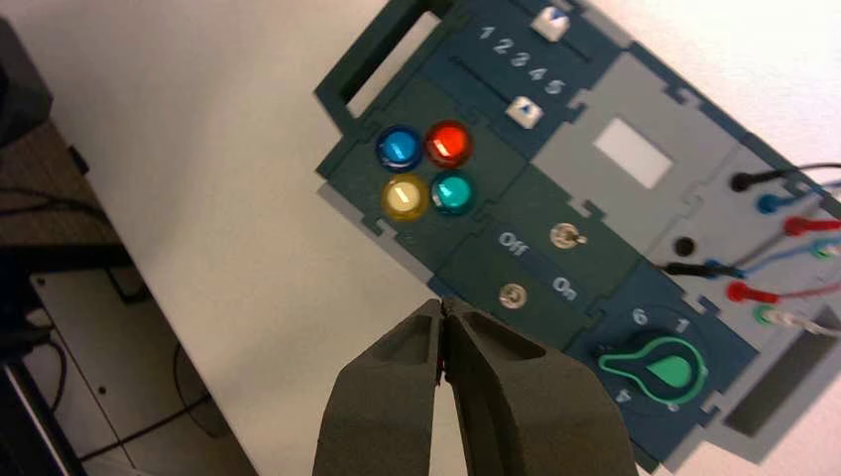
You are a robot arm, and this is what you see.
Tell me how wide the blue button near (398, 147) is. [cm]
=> 2.9 centimetres.
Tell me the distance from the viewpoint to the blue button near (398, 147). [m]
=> 0.280 metres.
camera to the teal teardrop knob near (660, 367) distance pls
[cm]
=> 26.0 centimetres.
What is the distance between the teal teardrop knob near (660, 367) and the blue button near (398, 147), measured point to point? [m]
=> 0.217 metres.
